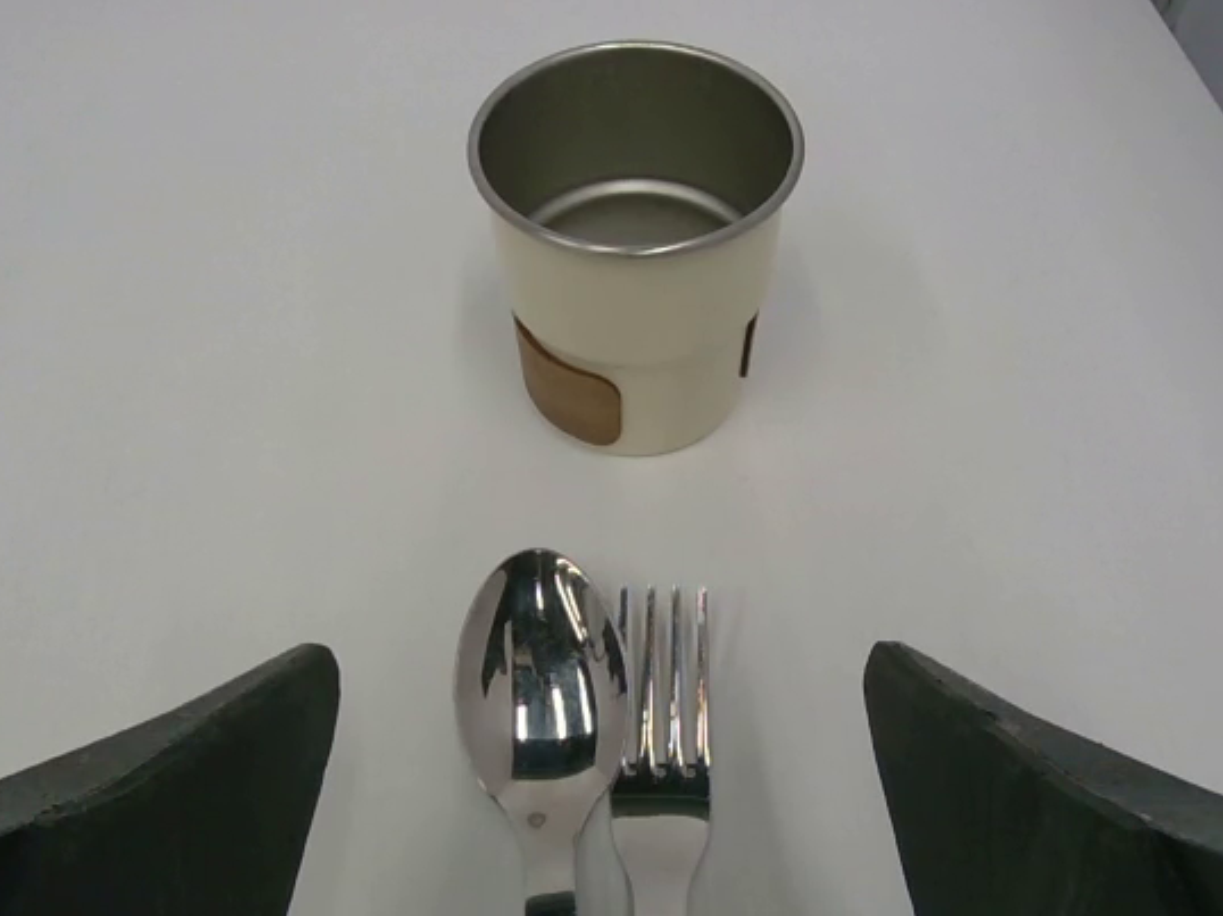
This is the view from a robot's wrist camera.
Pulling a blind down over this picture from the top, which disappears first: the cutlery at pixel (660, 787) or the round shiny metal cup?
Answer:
the round shiny metal cup
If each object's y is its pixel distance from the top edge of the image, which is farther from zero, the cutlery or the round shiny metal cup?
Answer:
the cutlery
